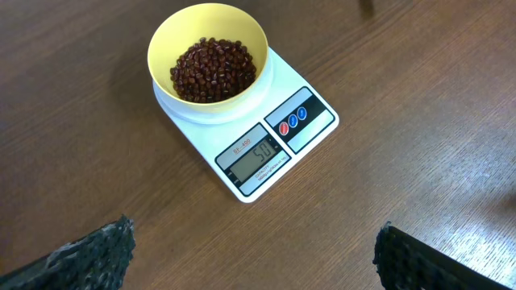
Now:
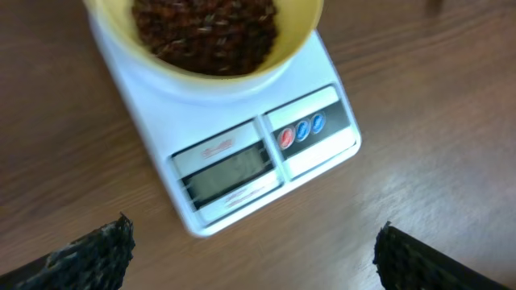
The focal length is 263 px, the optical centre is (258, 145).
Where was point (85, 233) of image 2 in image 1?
[179, 219]
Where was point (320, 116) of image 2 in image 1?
[302, 108]
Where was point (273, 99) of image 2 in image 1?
[268, 107]
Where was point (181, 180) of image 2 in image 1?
[224, 171]
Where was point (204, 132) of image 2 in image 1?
[231, 139]
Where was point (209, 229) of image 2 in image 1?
[251, 197]
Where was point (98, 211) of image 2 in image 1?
[184, 205]
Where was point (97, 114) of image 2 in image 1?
[170, 150]
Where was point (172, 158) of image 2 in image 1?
[215, 160]
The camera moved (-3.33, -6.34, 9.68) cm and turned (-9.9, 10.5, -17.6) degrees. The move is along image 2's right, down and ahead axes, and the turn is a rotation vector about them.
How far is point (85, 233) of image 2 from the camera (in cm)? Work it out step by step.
Match in image 1: (179, 219)
Lens distortion: small
With the camera's turn undone = (179, 219) rotated by (9.9, -10.5, 17.6) degrees = (113, 140)
Shift in y = 140 - 233 = -93 px
Pixels from centre = 140 - 145 = -5 px
Depth = (focal length × move down - pixels from centre × move ahead) / shift = (263 × (-6.34) - (-5) × 9.68) / (-93) = (-1667.42 - (-48.4)) / (-93) = -1619.02 / (-93) = 17.4 cm
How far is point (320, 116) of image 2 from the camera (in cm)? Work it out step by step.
Match in image 1: (302, 108)
Lens distortion: small
With the camera's turn undone = (302, 108) rotated by (9.9, -10.5, 17.6) degrees = (271, 70)
Shift in x = 271 - 320 = -49 px
Pixels from centre = 271 - 258 = 13 px
Depth = (focal length × move right - pixels from centre × move ahead) / shift = (263 × (-3.33) - 13 × 9.68) / (-49) = (-875.79 - 125.84) / (-49) = -1001.63 / (-49) = 20.4 cm
